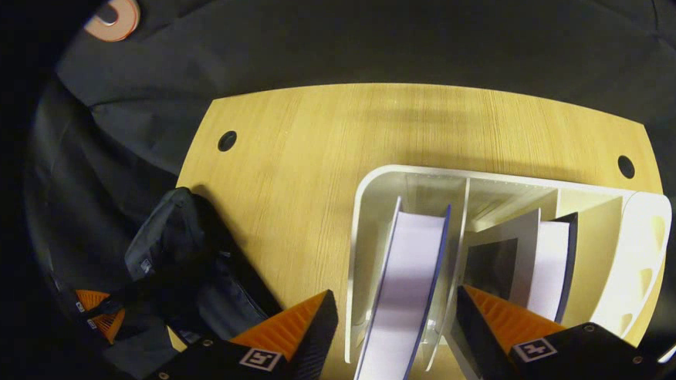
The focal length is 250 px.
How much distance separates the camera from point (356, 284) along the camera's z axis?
0.696 ft

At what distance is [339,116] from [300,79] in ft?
0.410

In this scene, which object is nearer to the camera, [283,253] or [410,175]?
[410,175]

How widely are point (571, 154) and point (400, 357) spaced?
1.416 feet

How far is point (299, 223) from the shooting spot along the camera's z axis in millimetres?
412

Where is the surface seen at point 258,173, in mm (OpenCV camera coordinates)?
(-158, -37, 474)

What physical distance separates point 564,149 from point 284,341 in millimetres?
472

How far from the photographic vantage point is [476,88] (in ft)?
1.191

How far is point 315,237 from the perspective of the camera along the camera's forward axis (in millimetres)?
396

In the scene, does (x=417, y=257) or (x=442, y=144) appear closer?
(x=417, y=257)

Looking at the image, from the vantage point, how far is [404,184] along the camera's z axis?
21.5 centimetres

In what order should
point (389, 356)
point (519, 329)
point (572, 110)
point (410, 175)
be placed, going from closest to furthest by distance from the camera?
point (519, 329), point (389, 356), point (410, 175), point (572, 110)

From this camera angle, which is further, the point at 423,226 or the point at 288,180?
the point at 288,180

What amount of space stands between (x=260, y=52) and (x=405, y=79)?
10.43 inches

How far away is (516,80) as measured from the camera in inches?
11.40

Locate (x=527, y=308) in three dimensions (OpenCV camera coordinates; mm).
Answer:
(102, 78, 95)

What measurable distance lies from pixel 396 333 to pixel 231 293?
0.333 metres

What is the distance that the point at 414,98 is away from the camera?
40.5 centimetres

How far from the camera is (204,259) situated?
0.373 m

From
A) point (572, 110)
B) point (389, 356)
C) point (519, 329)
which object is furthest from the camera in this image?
point (572, 110)

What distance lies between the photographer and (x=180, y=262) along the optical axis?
14.61 inches

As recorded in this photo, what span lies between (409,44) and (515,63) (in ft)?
0.524

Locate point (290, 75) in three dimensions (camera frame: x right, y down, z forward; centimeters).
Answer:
(-10.4, -25.2, 44.2)
